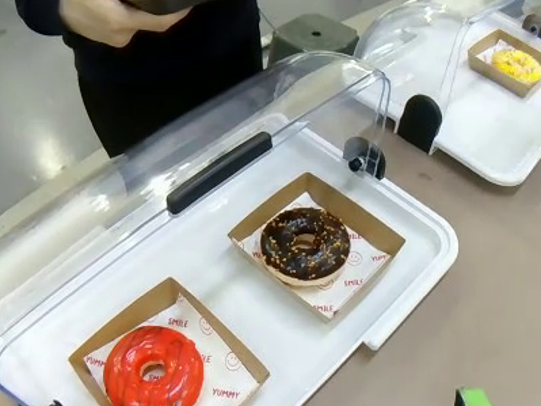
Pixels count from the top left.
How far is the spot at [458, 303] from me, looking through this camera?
roughly 49.3 centimetres

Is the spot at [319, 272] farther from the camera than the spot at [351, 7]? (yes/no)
no

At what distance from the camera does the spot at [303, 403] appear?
roughly 40.8 centimetres

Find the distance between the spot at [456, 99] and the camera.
roughly 70.5 centimetres

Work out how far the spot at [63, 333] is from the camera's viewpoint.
roughly 45.9 centimetres

